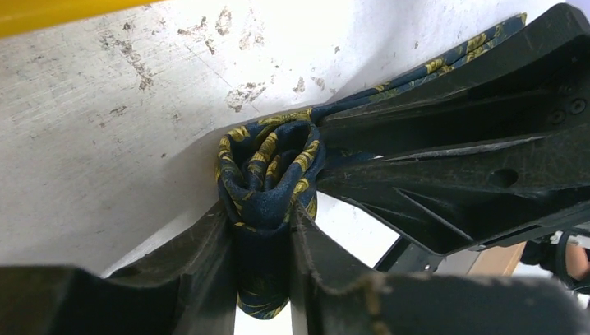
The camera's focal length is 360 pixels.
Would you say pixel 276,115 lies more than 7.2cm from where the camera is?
Yes.
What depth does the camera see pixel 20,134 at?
From the viewpoint of this photo, pixel 20,134 is 9.7cm away.
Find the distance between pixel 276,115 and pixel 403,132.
Pixel 276,115 and pixel 403,132 are 6.7cm apart.
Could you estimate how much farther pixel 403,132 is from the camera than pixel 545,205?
The front-to-back separation from pixel 545,205 back to pixel 403,132 is 3.6cm.
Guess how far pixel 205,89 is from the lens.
From where the picture was taken, pixel 205,89 is about 14.0cm away.
